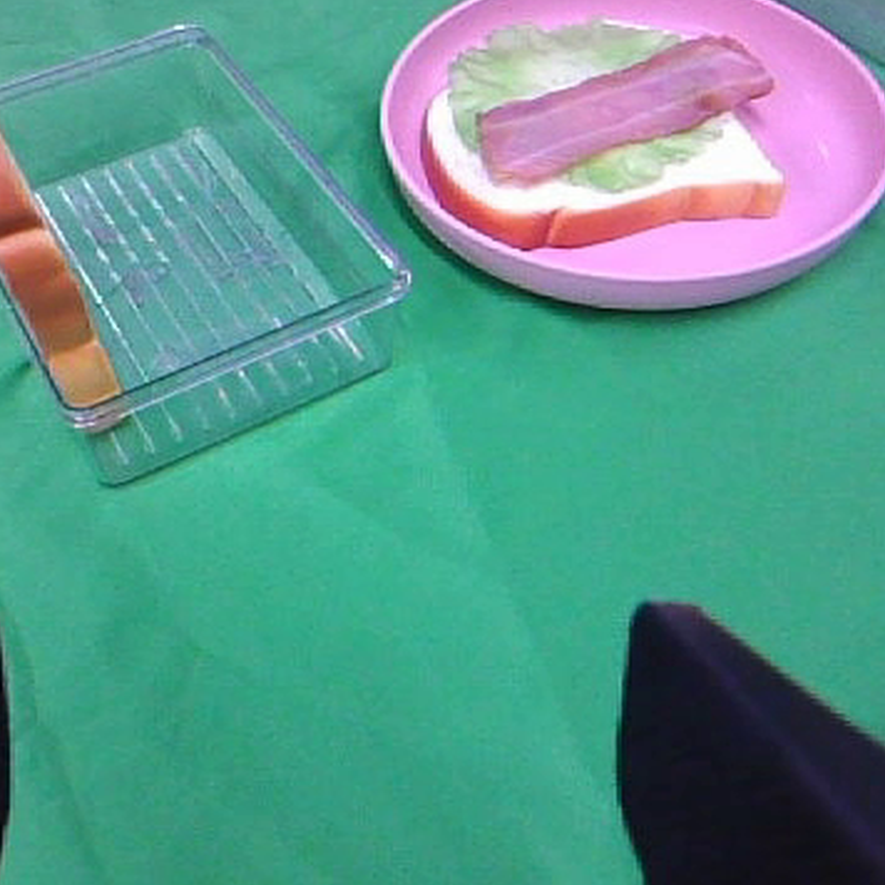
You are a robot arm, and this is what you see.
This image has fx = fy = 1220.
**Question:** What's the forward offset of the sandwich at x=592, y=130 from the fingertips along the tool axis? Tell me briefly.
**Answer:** Something like 401 mm.

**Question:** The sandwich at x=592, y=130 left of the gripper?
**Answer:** Nope.

